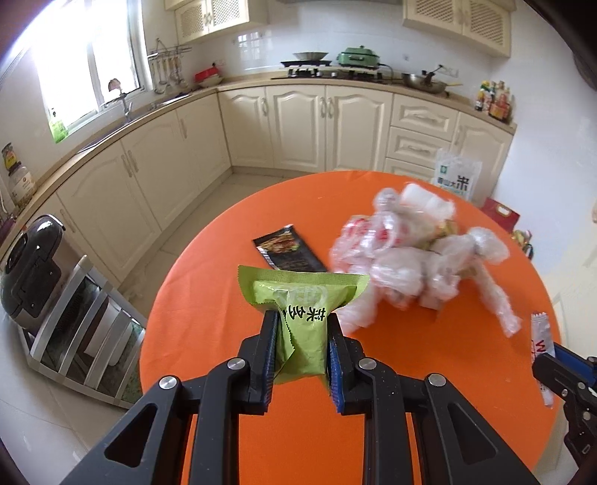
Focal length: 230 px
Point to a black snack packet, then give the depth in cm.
column 289, row 252, 31.7 cm

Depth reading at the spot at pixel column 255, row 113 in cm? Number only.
145.4

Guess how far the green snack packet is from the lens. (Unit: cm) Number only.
10.2

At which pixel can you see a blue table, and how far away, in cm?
no blue table visible

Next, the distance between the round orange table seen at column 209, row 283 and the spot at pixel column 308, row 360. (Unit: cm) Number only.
21.8

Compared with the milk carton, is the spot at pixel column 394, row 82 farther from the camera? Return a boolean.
milk carton not found

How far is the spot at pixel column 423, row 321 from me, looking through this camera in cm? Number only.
23.8

